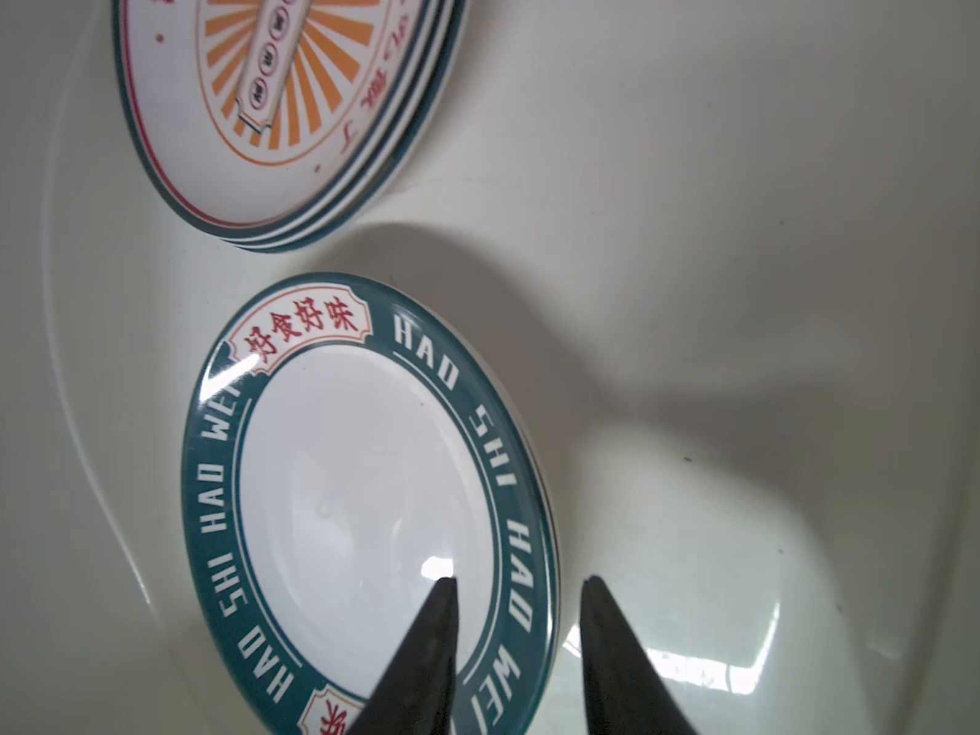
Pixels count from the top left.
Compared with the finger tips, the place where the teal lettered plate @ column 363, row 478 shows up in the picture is higher.
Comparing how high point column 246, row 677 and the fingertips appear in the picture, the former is lower.
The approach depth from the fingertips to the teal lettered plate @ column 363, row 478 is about 61 mm.
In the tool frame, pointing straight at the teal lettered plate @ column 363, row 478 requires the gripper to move down.
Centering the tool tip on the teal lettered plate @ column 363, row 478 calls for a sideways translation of 57 mm left.
